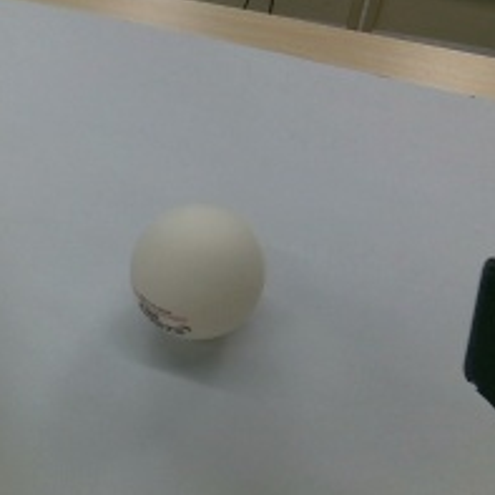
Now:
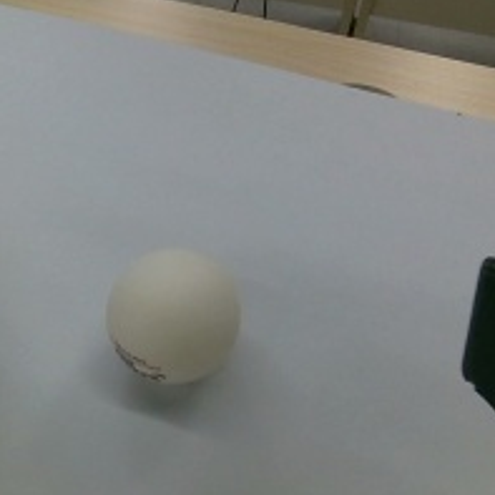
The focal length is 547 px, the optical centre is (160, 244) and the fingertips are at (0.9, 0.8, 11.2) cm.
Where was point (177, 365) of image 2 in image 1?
[202, 318]
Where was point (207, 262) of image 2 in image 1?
[231, 220]
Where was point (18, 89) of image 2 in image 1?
[33, 74]
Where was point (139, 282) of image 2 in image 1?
[165, 236]
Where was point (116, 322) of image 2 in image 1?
[141, 275]
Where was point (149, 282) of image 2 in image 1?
[175, 236]
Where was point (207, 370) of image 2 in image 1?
[232, 325]
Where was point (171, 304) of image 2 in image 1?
[197, 254]
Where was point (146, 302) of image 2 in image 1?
[173, 254]
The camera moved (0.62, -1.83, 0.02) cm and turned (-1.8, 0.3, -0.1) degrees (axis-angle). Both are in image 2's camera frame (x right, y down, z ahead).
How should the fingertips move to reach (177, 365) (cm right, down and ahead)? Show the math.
Match in image 1: (202, 318)
Lens distortion: small
Without the rotation = (202, 318) rotated by (1.8, -0.3, 0.1) degrees = (199, 301)
Shift in y = 301 - 365 = -64 px
Pixels from centre = 301 - 244 = 57 px
Depth = (focal length * move down - pixels from centre * move ahead) / shift = (547 * (-1.83) - 57 * 0.02) / (-64) = (-1001.01 - 1.14) / (-64) = -1002.15 / (-64) = 15.7 cm
Right of the camera = (x - centre x) * depth / focal length = (177 - 160) * 15.7 / 547 = 0.5 cm
Down from the camera = (y - centre y) * depth / focal length = (365 - 244) * 15.7 / 547 = 3.5 cm
From the fingertips = (right, down, depth) - fingertips = (0.5, 3.5, 15.7) - (0.9, 0.8, 11.2) = (-0.4, 2.7, 4.5) cm
Between the fingers? no
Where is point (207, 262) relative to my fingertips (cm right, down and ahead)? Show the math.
Match in image 1: (231, 220)
Lens distortion: small
Without the rotation = (231, 220) rotated by (1.8, -0.3, 0.1) degrees = (228, 203)
Shift in y = 203 - 262 = -59 px
Pixels from centre = 203 - 244 = -41 px
Depth = (focal length * move down - pixels from centre * move ahead) / shift = (547 * (-1.83) - (-41) * 0.02) / (-59) = (-1001.01 - (-0.82)) / (-59) = -1000.19 / (-59) = 17.0 cm
Right of the camera = (x - centre x) * depth / focal length = (207 - 160) * 17.0 / 547 = 1.5 cm
Down from the camera = (y - centre y) * depth / focal length = (262 - 244) * 17.0 / 547 = 0.6 cm
From the fingertips = (right, down, depth) - fingertips = (1.5, 0.6, 17.0) - (0.9, 0.8, 11.2) = (0.6, -0.2, 5.8) cm
Between the fingers? no
